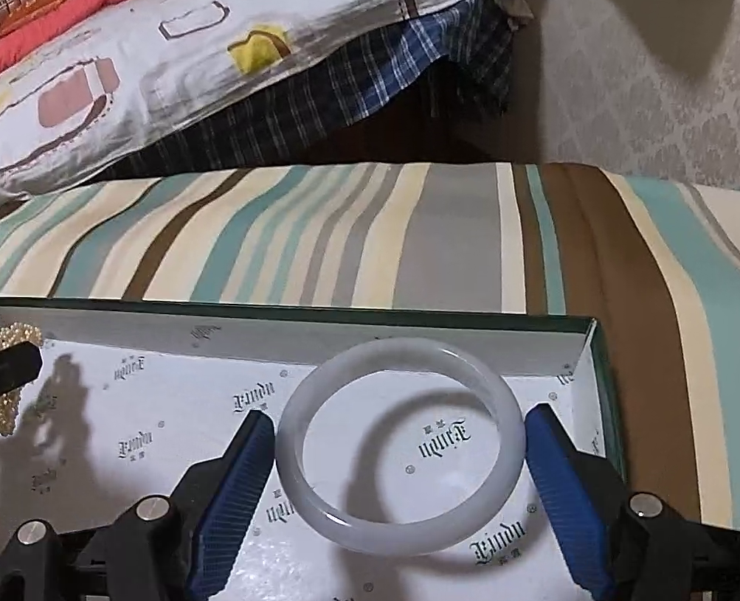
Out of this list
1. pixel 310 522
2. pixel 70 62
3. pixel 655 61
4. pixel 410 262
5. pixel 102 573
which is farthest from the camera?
pixel 70 62

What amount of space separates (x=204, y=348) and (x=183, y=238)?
92 mm

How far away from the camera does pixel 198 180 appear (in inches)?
13.18

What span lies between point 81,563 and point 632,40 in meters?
0.78

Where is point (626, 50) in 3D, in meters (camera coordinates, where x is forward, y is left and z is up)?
(0.536, -0.388, 0.389)

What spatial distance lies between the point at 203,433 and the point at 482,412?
0.358ft

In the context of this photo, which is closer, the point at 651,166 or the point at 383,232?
the point at 383,232

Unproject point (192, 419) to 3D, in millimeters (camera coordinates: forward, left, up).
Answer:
(173, 74, -49)

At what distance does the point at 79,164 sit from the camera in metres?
0.45

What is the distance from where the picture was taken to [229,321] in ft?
0.56

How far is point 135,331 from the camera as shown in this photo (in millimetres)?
190

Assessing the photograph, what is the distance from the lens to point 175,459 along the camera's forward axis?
0.532ft

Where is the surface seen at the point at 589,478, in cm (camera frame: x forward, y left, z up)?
(8.1, -4.5, -3.7)

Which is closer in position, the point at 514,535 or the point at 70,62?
the point at 514,535

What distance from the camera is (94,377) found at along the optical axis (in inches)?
7.68

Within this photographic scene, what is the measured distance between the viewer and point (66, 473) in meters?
0.16

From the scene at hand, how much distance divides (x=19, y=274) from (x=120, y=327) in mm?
173

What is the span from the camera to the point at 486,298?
0.19 metres

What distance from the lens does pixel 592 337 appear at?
136 mm

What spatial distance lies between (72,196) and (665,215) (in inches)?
19.16

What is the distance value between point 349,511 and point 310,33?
585mm

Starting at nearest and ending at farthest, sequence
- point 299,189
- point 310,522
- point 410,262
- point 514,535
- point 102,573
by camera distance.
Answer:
point 102,573 → point 310,522 → point 514,535 → point 410,262 → point 299,189

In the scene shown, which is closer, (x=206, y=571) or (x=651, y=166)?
(x=206, y=571)
